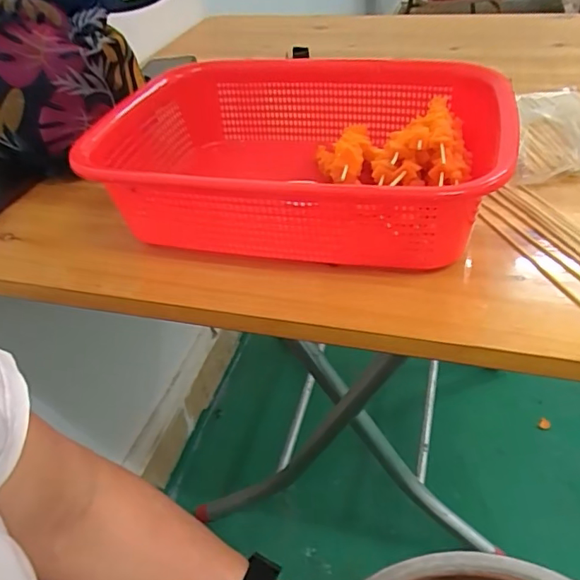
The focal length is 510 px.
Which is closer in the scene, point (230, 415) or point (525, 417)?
point (525, 417)

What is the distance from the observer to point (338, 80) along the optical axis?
1.685 ft

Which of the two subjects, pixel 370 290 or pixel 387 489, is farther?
pixel 387 489

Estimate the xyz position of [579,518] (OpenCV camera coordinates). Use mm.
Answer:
(545, 431, 922)

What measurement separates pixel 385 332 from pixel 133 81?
392mm

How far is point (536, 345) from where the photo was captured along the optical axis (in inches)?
12.50

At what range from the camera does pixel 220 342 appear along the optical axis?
118.8 centimetres

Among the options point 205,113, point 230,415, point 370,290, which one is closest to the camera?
point 370,290

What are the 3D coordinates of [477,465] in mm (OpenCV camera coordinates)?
(394, 370, 1043)

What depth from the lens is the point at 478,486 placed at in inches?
40.03

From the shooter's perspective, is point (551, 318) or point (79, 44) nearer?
point (551, 318)

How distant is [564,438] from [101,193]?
39.32 inches

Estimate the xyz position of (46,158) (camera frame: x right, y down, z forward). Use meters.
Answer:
(-0.244, -0.132, 0.531)

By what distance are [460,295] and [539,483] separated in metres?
0.824

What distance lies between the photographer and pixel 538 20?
81.0 centimetres

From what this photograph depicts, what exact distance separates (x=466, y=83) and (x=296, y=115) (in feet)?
0.588

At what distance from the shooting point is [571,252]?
1.249 ft

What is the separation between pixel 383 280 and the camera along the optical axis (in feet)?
1.250

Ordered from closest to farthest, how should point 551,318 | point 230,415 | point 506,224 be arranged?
point 551,318, point 506,224, point 230,415

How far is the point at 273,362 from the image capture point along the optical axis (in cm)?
126.6

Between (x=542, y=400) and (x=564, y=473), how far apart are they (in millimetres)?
165

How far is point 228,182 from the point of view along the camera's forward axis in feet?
1.116

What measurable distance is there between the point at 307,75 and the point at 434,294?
0.283m
